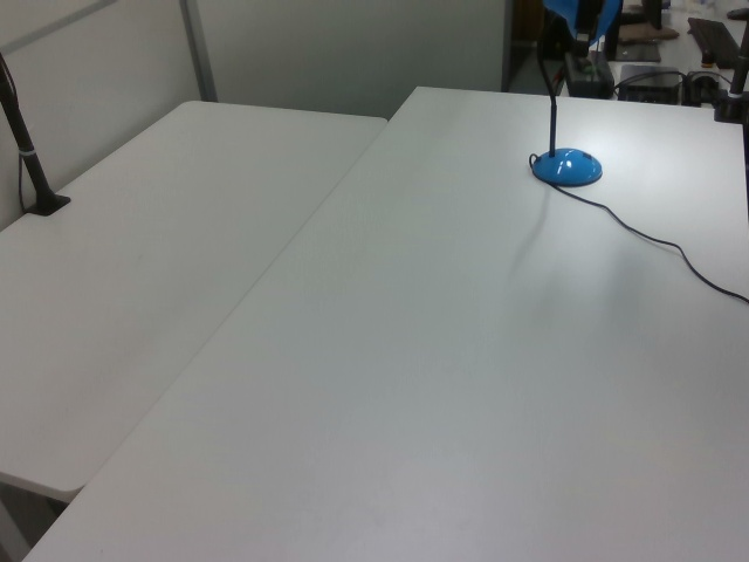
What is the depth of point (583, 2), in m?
1.009
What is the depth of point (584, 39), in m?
1.050
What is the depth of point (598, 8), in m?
1.037
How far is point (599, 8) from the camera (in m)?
1.036
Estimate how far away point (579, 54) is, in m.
1.064
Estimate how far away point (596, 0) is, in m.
1.002
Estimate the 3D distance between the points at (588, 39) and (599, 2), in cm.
5.1
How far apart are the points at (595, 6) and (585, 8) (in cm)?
1.3
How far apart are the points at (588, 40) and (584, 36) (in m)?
0.011
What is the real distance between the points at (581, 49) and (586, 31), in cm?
3.7
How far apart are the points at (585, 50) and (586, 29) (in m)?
0.042
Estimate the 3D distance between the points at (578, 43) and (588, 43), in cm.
1.5
